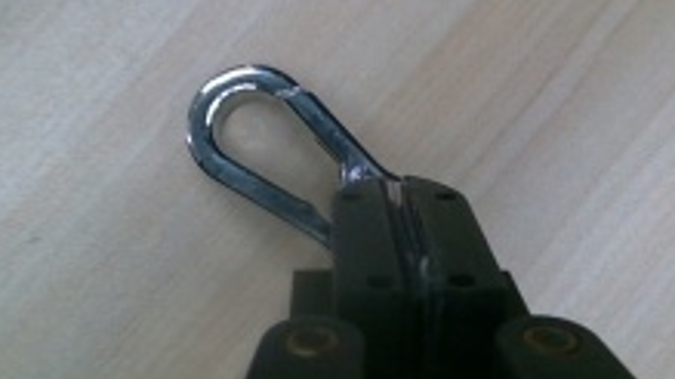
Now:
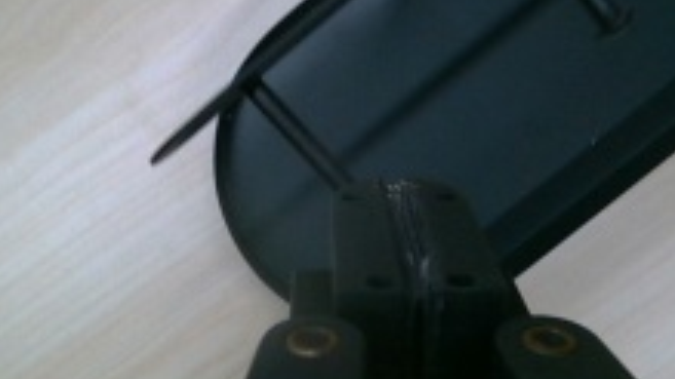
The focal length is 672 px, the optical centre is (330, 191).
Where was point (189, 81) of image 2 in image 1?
out of view
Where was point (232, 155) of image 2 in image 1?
out of view
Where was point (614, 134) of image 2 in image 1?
out of view
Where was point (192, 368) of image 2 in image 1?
out of view
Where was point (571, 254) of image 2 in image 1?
out of view
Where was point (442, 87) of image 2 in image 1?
out of view
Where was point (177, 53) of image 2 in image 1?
out of view
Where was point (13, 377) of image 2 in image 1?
out of view
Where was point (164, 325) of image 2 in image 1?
out of view
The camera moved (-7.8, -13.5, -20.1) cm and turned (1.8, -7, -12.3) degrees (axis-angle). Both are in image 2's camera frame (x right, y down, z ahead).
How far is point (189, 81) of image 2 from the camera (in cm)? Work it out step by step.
In image 1: out of view, so can't triangulate
Depth by eye ≈ 31.3 cm
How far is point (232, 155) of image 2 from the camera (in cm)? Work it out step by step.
In image 1: out of view, so can't triangulate
Depth by eye ≈ 31.3 cm
